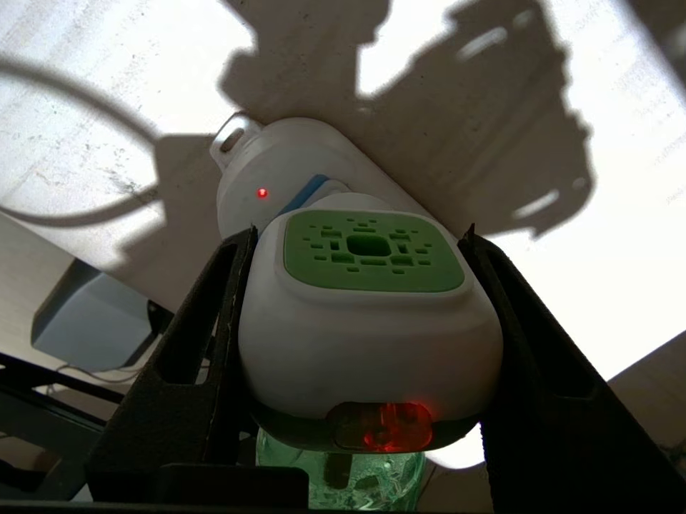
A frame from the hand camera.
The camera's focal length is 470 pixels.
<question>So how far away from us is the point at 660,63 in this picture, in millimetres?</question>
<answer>165 millimetres.</answer>
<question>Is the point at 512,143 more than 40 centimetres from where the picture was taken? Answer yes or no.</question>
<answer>No.</answer>
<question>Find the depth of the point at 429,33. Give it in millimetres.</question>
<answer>152 millimetres.</answer>
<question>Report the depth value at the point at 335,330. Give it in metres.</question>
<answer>0.076 metres.</answer>
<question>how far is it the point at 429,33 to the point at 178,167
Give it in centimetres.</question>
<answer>9.9 centimetres.</answer>
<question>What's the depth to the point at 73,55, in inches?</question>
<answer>5.7 inches.</answer>
